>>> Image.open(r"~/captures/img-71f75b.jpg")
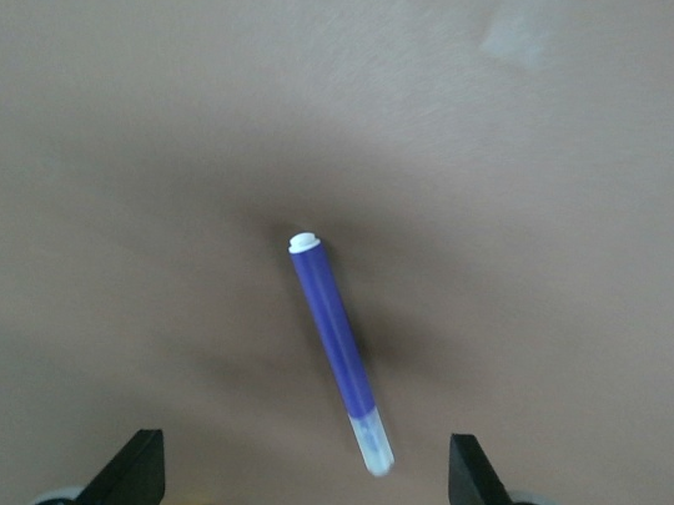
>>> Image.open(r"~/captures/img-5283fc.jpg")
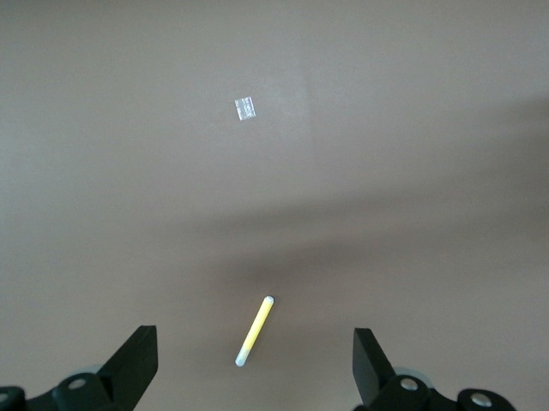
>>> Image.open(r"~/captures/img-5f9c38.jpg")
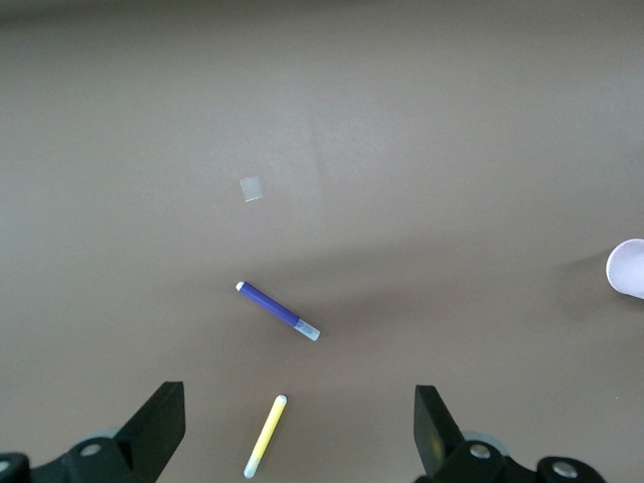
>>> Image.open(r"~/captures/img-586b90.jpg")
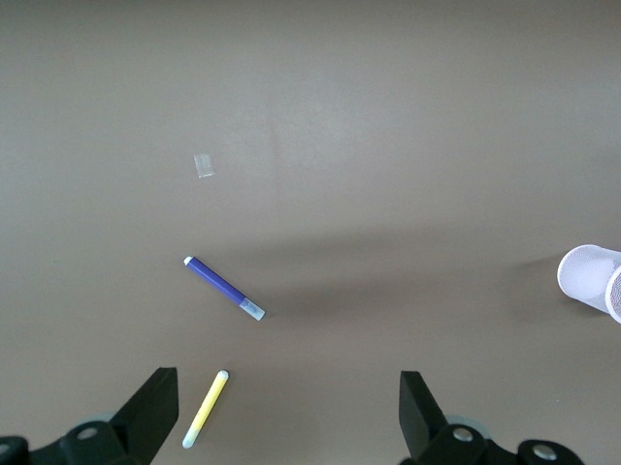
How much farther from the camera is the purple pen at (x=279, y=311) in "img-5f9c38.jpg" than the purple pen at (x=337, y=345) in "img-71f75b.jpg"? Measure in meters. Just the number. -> 0.302
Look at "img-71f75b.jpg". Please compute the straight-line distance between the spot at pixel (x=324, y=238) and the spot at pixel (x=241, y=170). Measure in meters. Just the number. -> 0.049
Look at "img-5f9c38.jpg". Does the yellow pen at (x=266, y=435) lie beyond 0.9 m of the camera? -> no
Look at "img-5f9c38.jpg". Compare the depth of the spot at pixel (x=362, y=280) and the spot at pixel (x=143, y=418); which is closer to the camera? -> spot at pixel (x=143, y=418)
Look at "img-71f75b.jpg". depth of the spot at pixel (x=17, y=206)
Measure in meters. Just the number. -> 0.233
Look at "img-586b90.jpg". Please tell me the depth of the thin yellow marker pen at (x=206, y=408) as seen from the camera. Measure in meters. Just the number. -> 0.547
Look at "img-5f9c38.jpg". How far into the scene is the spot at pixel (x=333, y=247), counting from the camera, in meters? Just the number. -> 0.535
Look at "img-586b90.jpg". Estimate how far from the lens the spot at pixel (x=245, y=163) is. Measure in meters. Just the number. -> 0.501
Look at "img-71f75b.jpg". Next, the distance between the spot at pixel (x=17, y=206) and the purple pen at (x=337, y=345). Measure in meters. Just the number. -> 0.169
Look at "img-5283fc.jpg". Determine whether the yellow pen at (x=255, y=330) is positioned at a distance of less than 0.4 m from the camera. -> no
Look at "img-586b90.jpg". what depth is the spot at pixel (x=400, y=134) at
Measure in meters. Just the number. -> 0.498
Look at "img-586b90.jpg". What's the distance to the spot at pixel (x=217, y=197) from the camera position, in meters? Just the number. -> 0.508
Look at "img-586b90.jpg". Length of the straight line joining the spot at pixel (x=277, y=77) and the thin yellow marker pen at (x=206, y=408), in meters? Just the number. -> 0.475
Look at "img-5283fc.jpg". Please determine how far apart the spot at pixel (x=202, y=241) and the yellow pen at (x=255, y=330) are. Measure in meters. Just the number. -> 0.170
